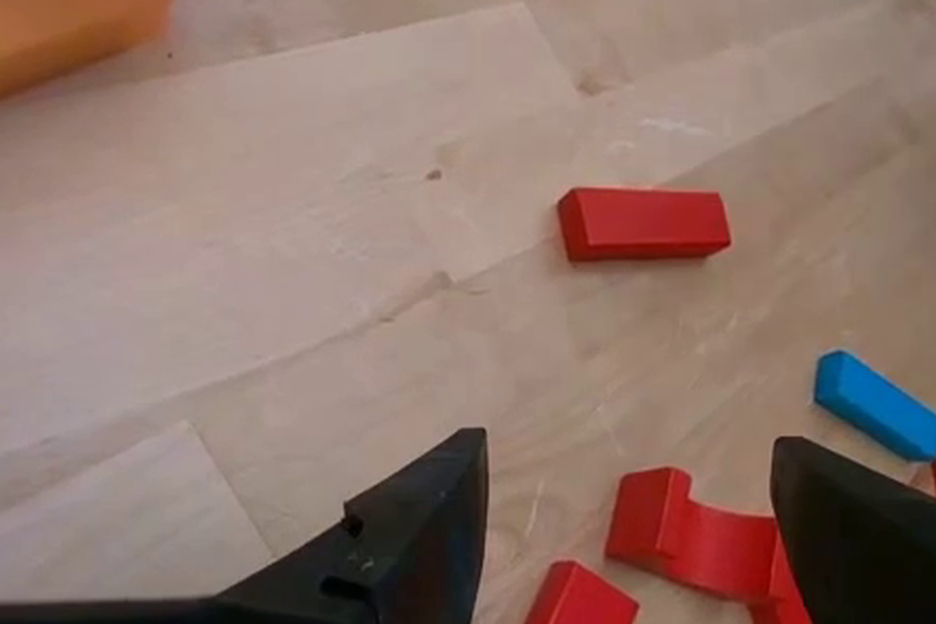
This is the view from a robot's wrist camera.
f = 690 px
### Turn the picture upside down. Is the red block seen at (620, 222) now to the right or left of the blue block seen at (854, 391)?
right

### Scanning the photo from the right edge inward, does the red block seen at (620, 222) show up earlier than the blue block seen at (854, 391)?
no

